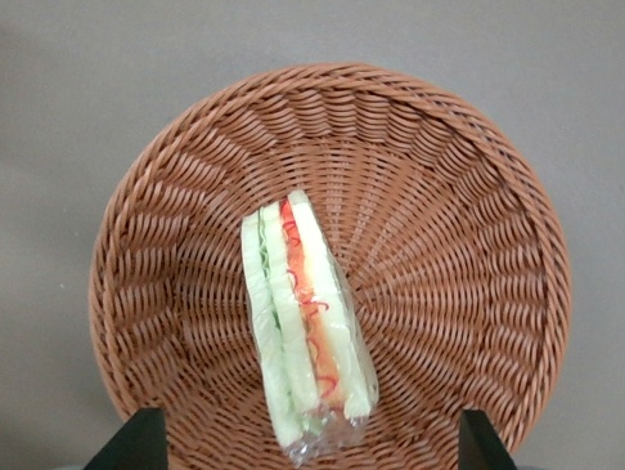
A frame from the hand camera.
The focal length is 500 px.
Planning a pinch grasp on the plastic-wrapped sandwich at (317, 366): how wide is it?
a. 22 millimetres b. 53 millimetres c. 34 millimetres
b.
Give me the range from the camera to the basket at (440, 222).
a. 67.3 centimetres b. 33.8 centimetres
b.
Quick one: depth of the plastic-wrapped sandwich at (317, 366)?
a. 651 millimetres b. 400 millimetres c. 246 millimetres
c.
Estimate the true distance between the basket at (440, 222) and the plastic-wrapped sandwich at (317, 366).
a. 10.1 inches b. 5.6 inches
b.
